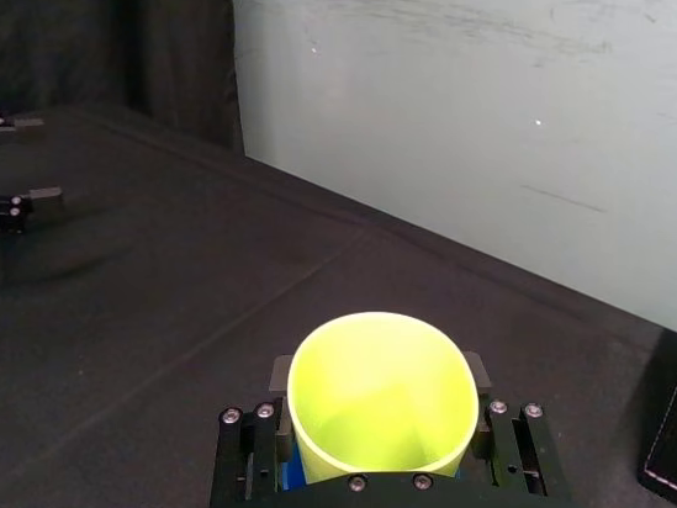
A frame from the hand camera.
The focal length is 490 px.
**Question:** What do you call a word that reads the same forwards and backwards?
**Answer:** A word that reads the same in both directions is called a palindrome.

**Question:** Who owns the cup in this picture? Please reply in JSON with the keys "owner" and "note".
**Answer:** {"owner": null, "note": "The photo can't show who owns the cup."}

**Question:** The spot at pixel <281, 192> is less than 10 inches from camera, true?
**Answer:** no

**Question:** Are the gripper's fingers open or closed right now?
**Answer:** Partly open, around a cup

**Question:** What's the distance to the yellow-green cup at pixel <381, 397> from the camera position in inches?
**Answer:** approx. 7.2 inches

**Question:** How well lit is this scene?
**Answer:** The light is fairly dim over the dark cloth, while the pale wall and the cup look much brighter.

